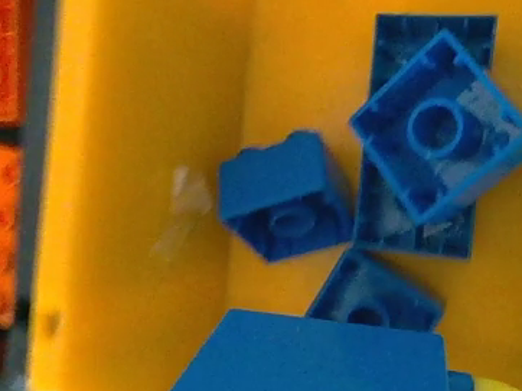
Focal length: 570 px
**Question:** Which way should the wrist shift in the image, right or left, to go from hovering above the blue lego at (283, 196) to hovering above the small blue brick at (440, 132)?
**Answer:** Right.

**Question:** Trading the positions of the blue lego at (283, 196) and the small blue brick at (440, 132), which of them, the small blue brick at (440, 132) or the blue lego at (283, 196), moves to the right?
**Answer:** The blue lego.

